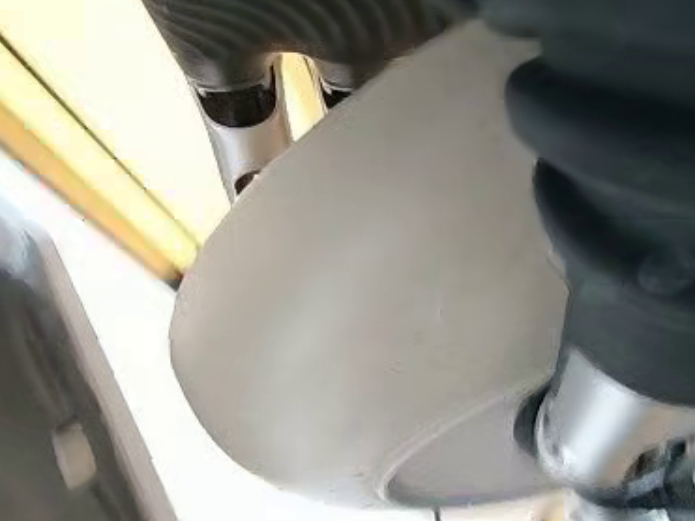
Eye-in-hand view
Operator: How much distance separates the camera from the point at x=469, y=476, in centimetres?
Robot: 16.8
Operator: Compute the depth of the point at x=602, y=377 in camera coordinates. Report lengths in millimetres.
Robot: 83
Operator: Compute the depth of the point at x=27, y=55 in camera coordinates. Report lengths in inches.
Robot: 26.6
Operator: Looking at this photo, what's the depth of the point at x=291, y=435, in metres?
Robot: 0.118
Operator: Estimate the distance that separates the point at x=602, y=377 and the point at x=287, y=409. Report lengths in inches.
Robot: 2.3
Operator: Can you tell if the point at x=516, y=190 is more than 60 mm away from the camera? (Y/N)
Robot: Y.
